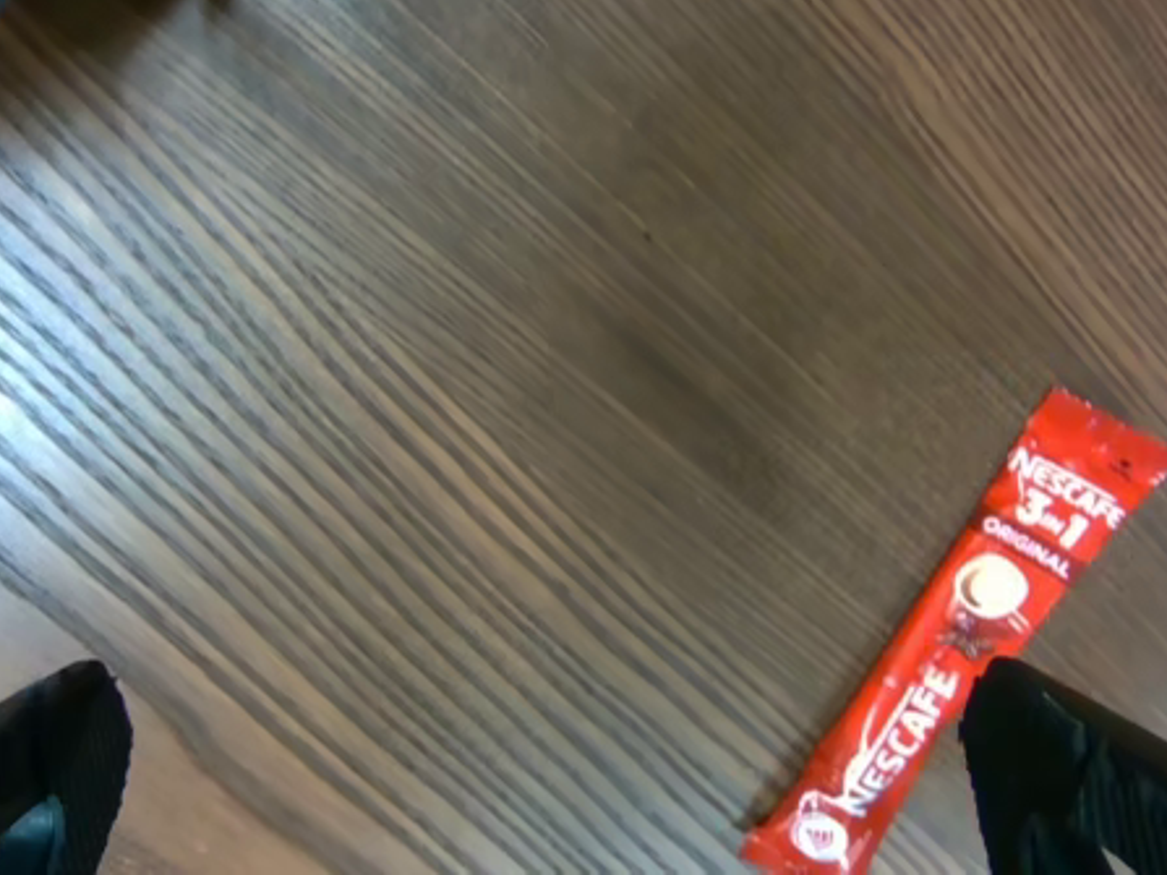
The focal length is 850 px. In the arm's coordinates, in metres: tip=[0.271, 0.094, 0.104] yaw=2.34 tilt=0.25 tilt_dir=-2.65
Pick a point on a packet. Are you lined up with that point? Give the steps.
Packet: pixel (1084, 468)
Going straight down, the gripper lands at: (516, 436)
Gap right in the image ≈ 0.146 m
Gap up in the image ≈ -0.006 m
Image right, in the arm's axes = (cos(yaw), sin(yaw)) = (cos(2.34), sin(2.34)) = (-0.696, 0.718)
Image up, in the arm's axes = (-sin(yaw), cos(yaw)) = (-0.718, -0.696)
Move = gap right × image right + gap up × image up = 0.146 × (-0.696, 0.718) + (-0.006) × (-0.718, -0.696) = (-0.097, 0.109) m
Goal = tip + move = (0.271, 0.094) + (-0.097, 0.109) = (0.174, 0.203) m
Distance to move = √((-0.097)² + 0.109²) = 0.146 m
Lined up (within 0.02 m)? 0.146 ≥ 0.02, so no
